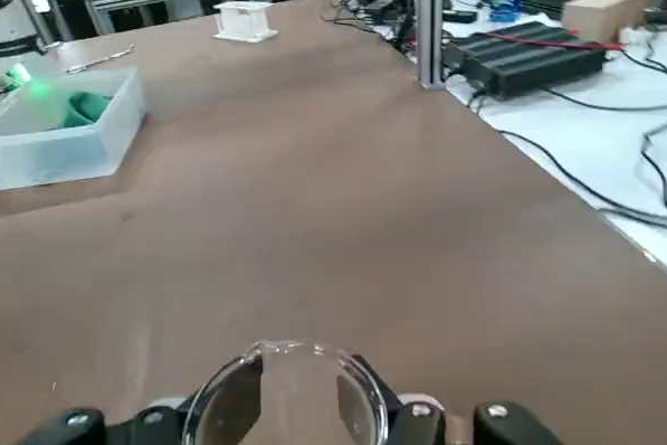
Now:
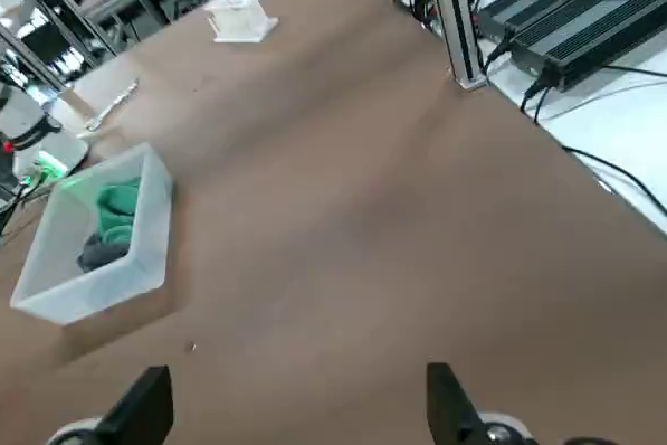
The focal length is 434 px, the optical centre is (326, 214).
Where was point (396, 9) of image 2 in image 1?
[380, 41]
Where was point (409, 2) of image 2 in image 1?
[392, 38]
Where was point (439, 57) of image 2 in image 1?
[409, 70]
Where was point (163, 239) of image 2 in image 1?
[125, 143]
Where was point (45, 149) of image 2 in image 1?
[23, 63]
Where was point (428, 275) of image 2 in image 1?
[369, 188]
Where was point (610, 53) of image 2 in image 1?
[541, 82]
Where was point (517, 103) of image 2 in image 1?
[465, 103]
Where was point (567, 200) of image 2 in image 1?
[492, 157]
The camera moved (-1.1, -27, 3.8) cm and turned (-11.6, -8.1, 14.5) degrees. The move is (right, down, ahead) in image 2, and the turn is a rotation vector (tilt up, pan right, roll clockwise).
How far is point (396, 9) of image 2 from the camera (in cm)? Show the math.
Match in image 1: (380, 41)
Lens distortion: small
Without the rotation = (380, 41) rotated by (11.6, 8.1, -14.5) degrees = (389, -94)
Parallax in y = -94 - 9 = -103 px
Pixels from centre = -94 - 214 = -308 px
Depth = (focal length × move down - pixels from centre × move ahead) / parallax = (434 × (-27) - (-308) × 3.8) / (-103) = (-11718 - (-1170.4)) / (-103) = -10547.6 / (-103) = 102.4 cm
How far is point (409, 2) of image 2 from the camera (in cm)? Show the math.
Match in image 1: (392, 38)
Lens distortion: small
Without the rotation = (392, 38) rotated by (11.6, 8.1, -14.5) degrees = (402, -103)
Parallax in y = -103 - 2 = -105 px
Pixels from centre = -103 - 214 = -317 px
Depth = (focal length × move down - pixels from centre × move ahead) / parallax = (434 × (-27) - (-317) × 3.8) / (-105) = (-11718 - (-1204.6)) / (-105) = -10513.4 / (-105) = 100.1 cm
